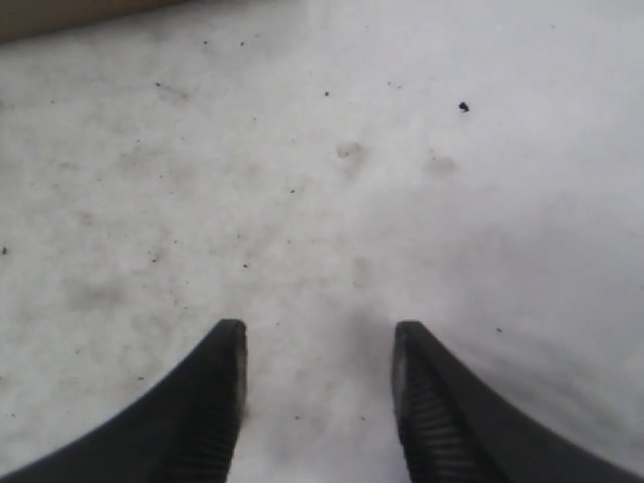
**Question:** Depth of the white bench at pixel 303,151 from the viewer? (in m)
**Answer:** Close to 0.188m.

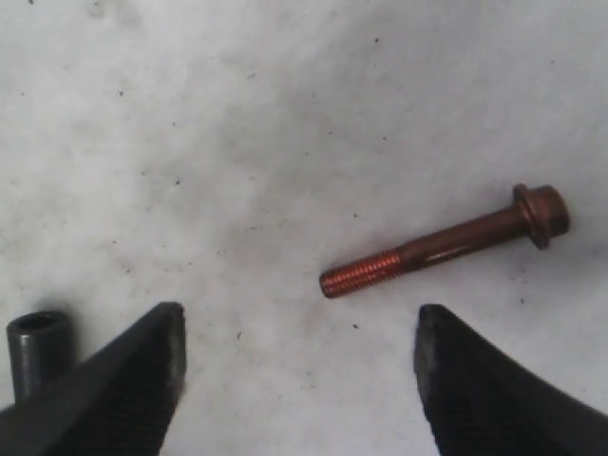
**Question:** Depth of pixel 577,243 from the viewer? (in m)
**Answer:** Close to 0.152m.

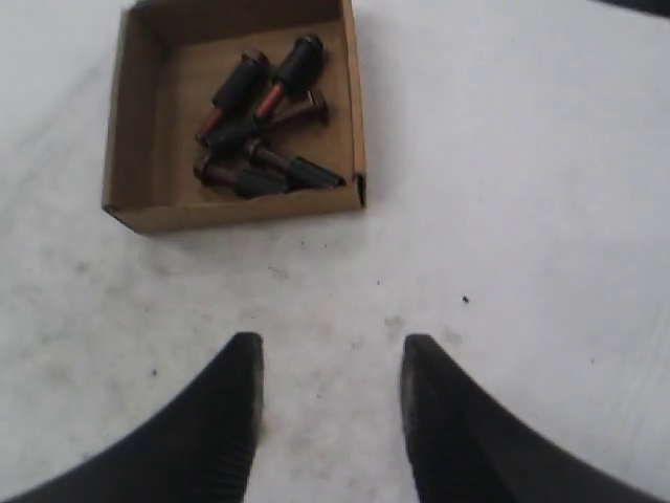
**Question:** Depth of the bolts at pixel 257,119 from the viewer? (in m)
**Answer:** Close to 0.326m.

